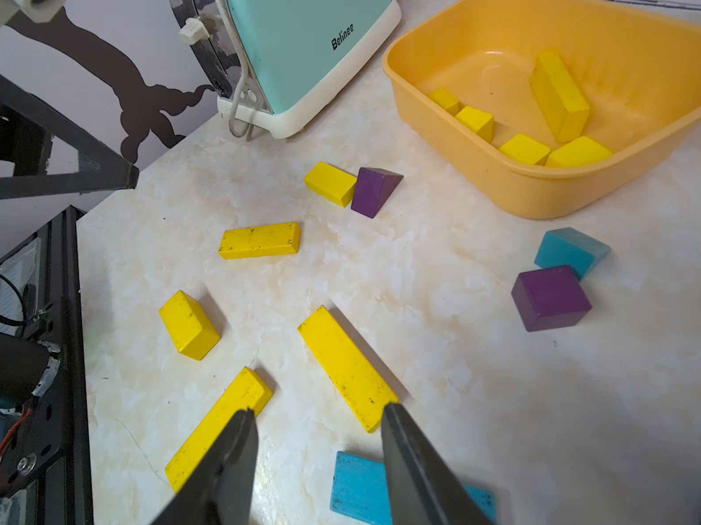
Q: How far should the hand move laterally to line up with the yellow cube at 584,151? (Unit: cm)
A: About 19.8 centimeters right, I think.
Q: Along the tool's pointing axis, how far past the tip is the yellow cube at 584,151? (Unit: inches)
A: About 6.7 inches, forward only.
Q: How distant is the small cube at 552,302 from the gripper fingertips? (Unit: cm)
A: Estimated at 17.2 centimeters.
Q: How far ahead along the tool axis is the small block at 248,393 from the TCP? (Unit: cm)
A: About 10.2 centimeters.
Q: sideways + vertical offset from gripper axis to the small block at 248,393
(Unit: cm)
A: Move 5.7 centimeters left and 10.9 centimeters down.
